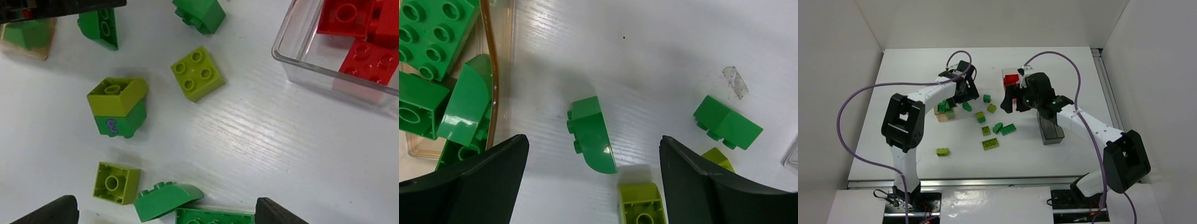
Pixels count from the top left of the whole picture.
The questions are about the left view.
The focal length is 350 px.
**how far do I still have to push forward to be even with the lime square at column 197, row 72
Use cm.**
I'd say 15.0 centimeters.

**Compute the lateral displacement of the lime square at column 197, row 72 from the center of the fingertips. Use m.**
From here, 0.020 meters right.

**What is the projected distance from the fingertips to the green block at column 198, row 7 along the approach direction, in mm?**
Looks like 179 millimeters.

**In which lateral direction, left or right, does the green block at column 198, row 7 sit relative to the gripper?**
For the green block at column 198, row 7, it's right.

